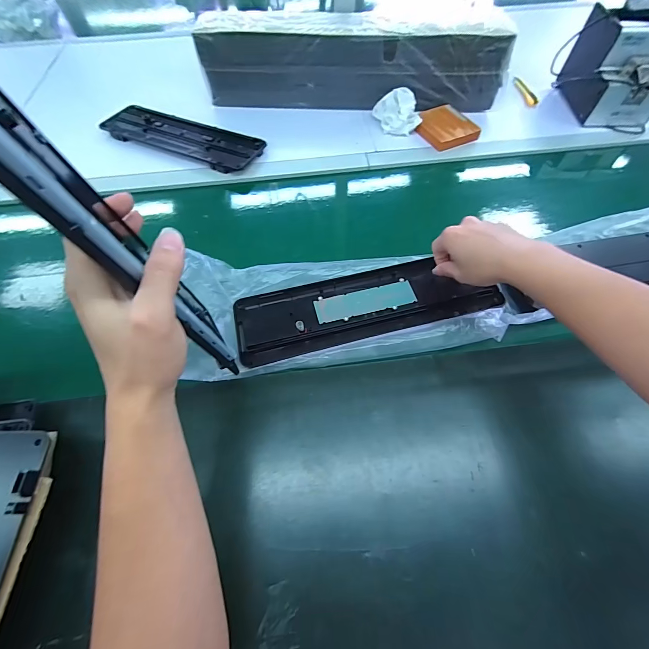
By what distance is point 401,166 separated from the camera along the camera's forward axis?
636 mm

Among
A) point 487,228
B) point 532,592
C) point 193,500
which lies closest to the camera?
point 193,500

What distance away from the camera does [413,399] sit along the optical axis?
1.275 ft

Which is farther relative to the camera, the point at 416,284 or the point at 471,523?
the point at 416,284

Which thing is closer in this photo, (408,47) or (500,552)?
(500,552)

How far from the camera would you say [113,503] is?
216 millimetres

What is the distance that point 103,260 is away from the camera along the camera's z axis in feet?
0.583

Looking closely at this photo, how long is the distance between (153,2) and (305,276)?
1.451 metres

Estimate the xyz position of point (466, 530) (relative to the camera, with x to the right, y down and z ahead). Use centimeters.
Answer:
(14.0, 20.3, 32.4)

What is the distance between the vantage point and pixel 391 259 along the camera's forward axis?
49.4 centimetres

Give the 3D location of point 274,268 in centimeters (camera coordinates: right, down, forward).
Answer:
(-7.3, -8.0, 47.3)

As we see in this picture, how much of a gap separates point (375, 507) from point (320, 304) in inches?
10.15

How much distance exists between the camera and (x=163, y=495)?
224 millimetres

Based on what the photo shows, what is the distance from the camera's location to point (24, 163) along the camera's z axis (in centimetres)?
13.5

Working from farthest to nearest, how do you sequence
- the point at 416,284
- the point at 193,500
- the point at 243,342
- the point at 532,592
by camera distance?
the point at 416,284, the point at 243,342, the point at 532,592, the point at 193,500

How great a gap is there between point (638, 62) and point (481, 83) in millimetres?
269

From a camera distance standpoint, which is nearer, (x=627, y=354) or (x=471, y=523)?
(x=627, y=354)

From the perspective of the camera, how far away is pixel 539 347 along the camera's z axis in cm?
40.8

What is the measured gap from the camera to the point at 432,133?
25.66 inches

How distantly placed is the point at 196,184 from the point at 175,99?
0.293m

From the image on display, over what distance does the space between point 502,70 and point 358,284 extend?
1.846 ft

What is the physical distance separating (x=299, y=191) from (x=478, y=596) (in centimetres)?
60.6

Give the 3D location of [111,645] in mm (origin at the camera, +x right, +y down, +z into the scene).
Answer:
(-135, 204, 208)
